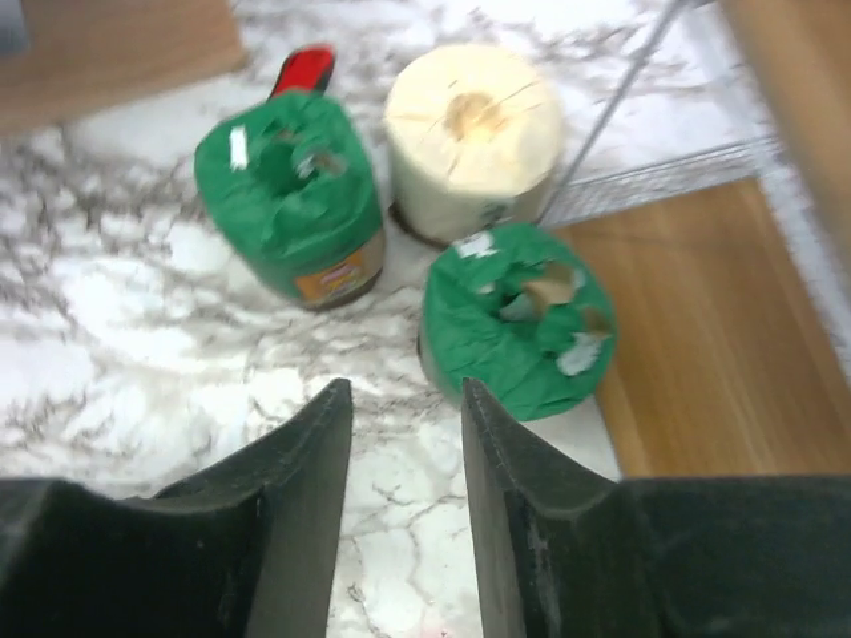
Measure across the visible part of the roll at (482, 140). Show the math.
True span ~ 10.9 cm
Endpoints: (390, 151), (564, 131)
Span in the image = sqrt((564 - 390)**2 + (151 - 131)**2) = 175 px
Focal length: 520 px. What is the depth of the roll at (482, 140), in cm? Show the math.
Distance from the camera = focal length * true span / span in the image = 520 * 10.9 / 175 = 32.4 cm
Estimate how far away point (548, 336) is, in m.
0.282
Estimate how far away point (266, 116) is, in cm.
31.6
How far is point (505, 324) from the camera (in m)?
0.296
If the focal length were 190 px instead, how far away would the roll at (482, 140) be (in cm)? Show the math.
Distance from the camera = focal length * true span / span in the image = 190 * 10.9 / 175 = 11.8 cm
